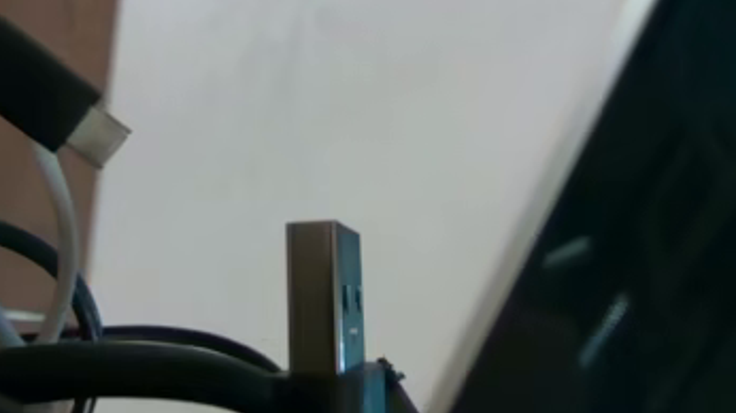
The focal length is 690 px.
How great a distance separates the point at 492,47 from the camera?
49.2 cm

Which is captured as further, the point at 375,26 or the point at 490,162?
the point at 490,162

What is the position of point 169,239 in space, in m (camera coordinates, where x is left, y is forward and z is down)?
(0.183, 0.629, 0.030)

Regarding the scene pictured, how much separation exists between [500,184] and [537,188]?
0.028 metres

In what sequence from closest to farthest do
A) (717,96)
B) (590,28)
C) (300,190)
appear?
(590,28), (300,190), (717,96)

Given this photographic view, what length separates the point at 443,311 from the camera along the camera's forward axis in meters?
0.612

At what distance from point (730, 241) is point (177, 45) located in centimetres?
81.2

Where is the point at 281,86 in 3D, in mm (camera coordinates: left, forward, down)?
(68, 535, -94)

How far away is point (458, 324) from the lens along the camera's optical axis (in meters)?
0.615

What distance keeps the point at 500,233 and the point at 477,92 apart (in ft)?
0.396

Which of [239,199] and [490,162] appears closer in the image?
[490,162]

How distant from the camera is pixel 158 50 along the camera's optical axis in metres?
0.541

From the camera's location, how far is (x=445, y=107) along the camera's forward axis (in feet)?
1.706

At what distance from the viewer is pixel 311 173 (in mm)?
568

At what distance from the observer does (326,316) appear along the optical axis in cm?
8.0

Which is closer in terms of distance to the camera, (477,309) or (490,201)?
(490,201)

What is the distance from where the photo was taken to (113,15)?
0.526m

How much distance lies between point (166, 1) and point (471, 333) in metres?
0.377

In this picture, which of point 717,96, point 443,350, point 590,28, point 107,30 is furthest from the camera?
point 717,96

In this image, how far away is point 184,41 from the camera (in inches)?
20.99

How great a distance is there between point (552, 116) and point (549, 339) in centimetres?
46.5

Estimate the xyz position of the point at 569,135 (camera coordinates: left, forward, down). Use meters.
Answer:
(-0.148, 0.517, -0.053)
